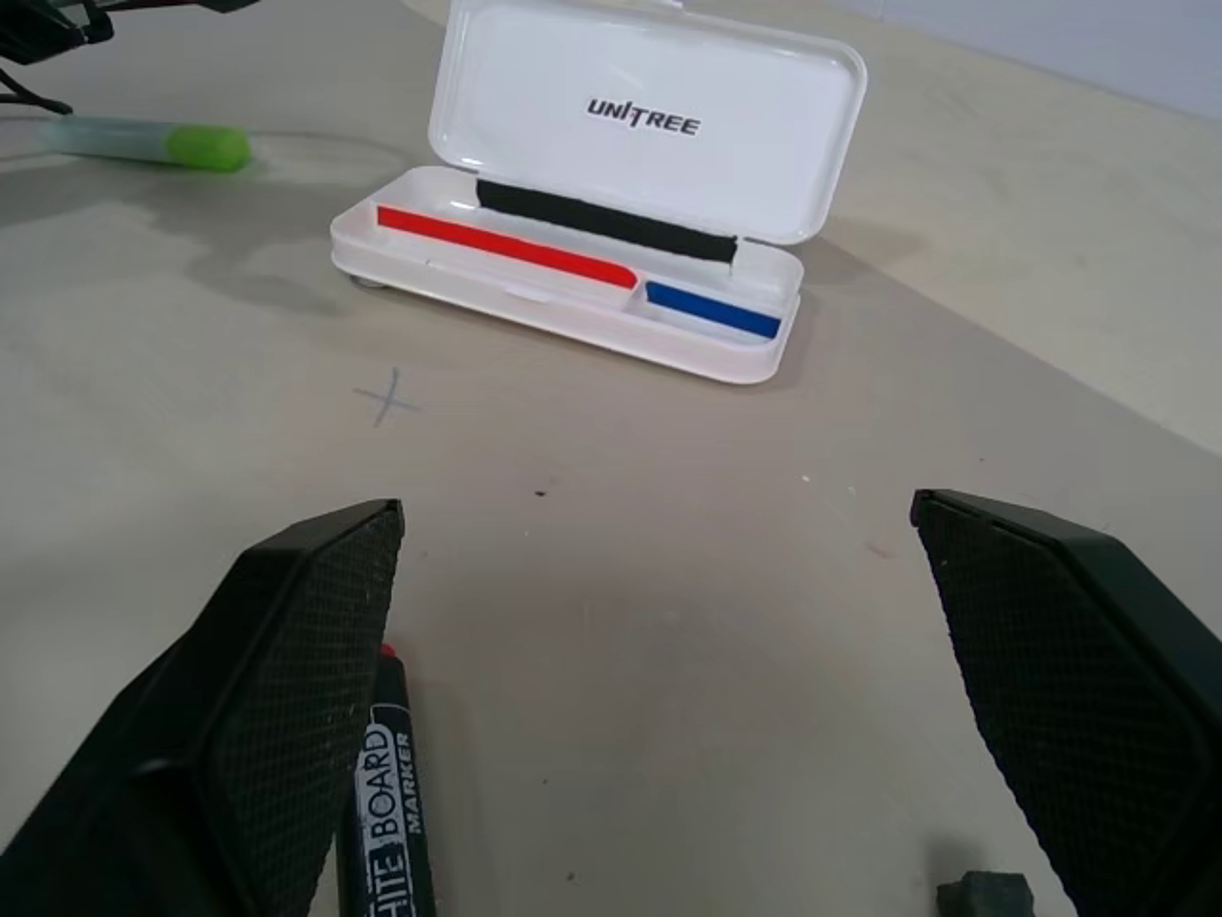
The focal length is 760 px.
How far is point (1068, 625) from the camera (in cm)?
6.9
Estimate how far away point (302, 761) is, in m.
0.07
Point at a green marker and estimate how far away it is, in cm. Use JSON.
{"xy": [149, 142], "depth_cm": 39.3}
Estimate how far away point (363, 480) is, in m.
0.25
